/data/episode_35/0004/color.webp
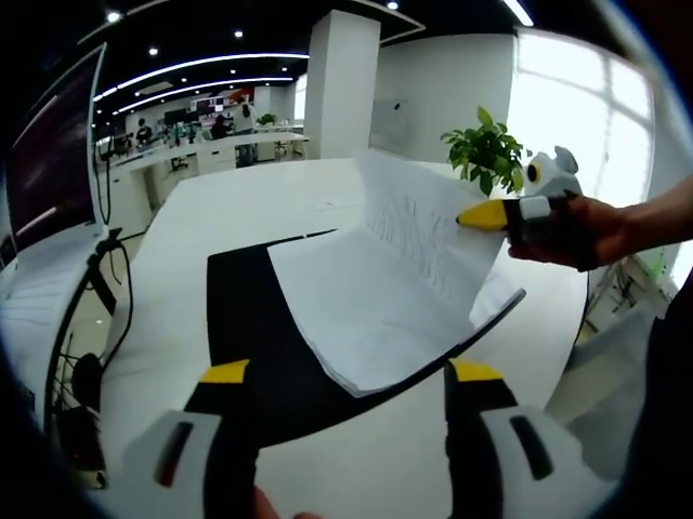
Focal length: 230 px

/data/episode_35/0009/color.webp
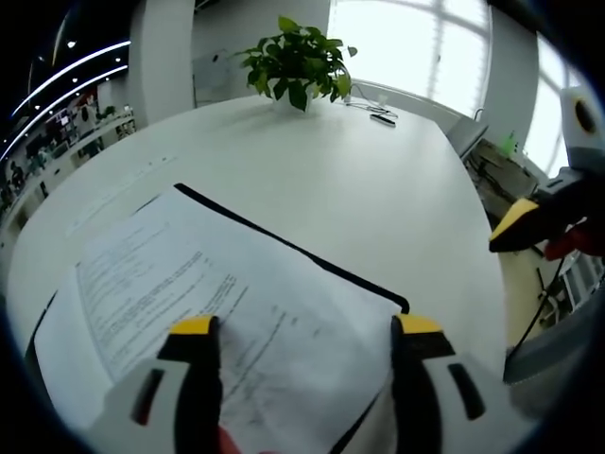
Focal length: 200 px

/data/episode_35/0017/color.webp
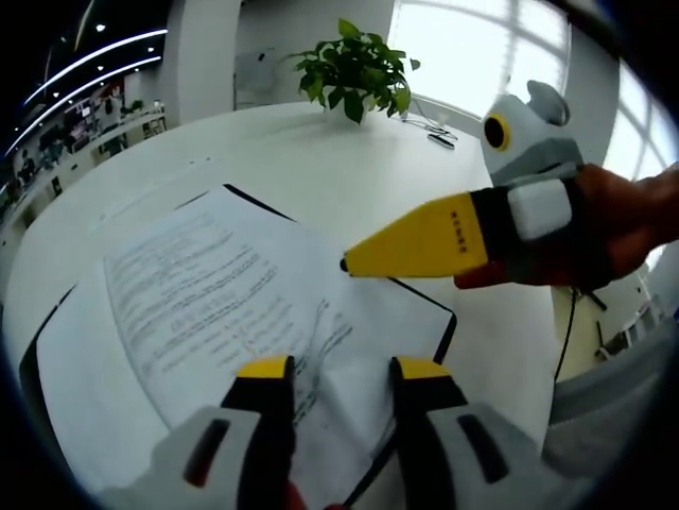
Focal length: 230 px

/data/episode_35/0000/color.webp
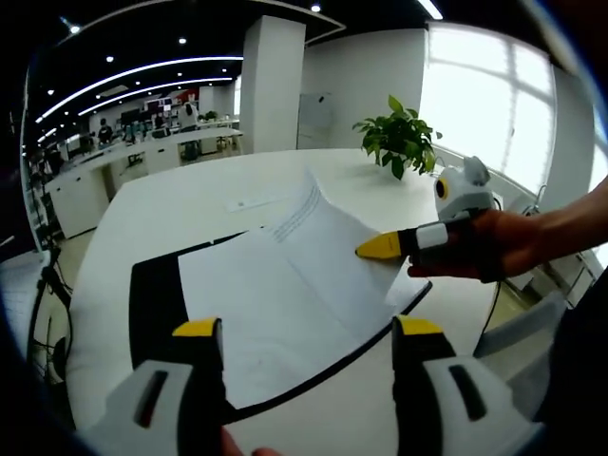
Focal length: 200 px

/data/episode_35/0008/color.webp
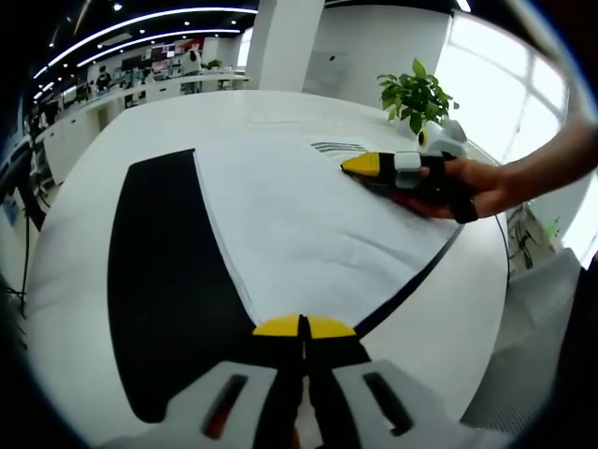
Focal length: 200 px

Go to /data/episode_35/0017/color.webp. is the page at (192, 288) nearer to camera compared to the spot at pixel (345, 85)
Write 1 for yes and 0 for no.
1

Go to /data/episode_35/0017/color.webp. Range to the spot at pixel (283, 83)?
213.5cm

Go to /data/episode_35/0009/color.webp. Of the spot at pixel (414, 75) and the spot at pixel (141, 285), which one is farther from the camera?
the spot at pixel (414, 75)

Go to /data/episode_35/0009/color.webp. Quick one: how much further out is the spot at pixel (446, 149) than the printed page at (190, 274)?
39.7cm

